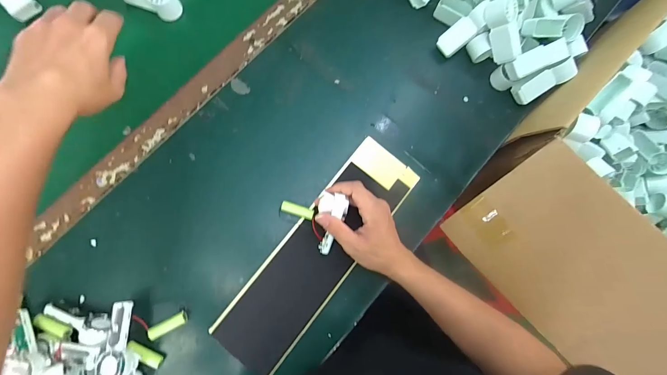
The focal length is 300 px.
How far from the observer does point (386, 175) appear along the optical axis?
0.480 meters

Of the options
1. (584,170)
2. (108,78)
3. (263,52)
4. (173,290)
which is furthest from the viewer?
(263,52)

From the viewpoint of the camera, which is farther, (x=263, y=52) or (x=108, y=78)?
(x=263, y=52)

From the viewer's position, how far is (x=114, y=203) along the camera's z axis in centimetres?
45.1

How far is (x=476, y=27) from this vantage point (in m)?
0.486

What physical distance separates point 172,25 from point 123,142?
22.2cm

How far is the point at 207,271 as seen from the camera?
1.499ft

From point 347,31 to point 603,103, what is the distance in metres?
0.414

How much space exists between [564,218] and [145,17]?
28.41 inches

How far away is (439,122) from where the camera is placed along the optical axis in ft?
1.675

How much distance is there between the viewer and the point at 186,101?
1.561ft

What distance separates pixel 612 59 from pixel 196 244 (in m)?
0.697

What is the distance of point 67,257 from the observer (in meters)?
0.435

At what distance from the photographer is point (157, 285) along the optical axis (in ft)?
1.455

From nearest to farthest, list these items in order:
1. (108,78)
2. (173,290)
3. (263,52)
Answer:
(108,78) < (173,290) < (263,52)

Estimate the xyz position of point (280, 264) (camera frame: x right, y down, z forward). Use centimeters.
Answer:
(-7.7, 11.3, 44.4)

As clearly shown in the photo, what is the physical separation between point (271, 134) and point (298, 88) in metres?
0.089

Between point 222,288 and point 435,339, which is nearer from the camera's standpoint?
point 435,339

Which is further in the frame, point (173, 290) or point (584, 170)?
point (173, 290)

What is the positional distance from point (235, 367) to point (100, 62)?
0.416 metres

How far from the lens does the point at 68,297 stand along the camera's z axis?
428 millimetres

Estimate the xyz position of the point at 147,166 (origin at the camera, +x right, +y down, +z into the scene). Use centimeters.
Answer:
(-28.3, -3.2, 46.1)

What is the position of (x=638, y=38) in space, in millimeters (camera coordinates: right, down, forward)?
(475, -232, 471)
